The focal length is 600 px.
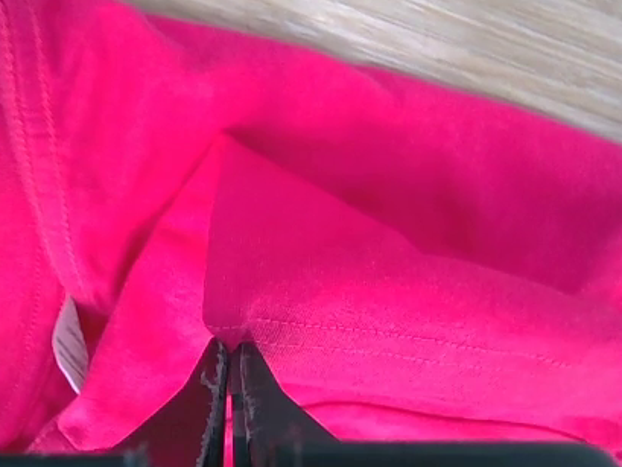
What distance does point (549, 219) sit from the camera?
8.78 inches

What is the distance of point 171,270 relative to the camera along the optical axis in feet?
0.580

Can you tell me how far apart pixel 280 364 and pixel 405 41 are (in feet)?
0.346

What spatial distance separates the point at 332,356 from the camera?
15.2 cm

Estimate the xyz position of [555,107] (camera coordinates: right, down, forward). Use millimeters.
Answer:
(81, -42, 211)

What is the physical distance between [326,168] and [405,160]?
0.085 ft

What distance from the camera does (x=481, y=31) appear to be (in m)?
0.194

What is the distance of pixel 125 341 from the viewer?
0.174 meters

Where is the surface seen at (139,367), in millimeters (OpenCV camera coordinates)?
(-52, 40, 173)

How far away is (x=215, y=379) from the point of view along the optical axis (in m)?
0.112

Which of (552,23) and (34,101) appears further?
(552,23)

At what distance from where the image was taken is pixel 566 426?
0.744 feet

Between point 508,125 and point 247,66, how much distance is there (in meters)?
0.091

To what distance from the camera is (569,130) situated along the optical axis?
0.213 metres

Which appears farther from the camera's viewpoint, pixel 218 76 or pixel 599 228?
pixel 599 228

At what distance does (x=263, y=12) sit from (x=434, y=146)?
67mm

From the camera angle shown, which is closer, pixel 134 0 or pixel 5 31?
pixel 5 31

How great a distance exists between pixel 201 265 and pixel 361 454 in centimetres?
14.8

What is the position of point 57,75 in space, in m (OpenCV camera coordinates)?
(-0.063, -0.039, 0.144)

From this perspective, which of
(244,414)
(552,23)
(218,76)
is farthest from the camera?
(552,23)

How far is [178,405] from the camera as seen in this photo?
0.096 m

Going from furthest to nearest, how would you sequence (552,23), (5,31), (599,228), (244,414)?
(599,228), (552,23), (5,31), (244,414)

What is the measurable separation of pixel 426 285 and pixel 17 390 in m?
0.149
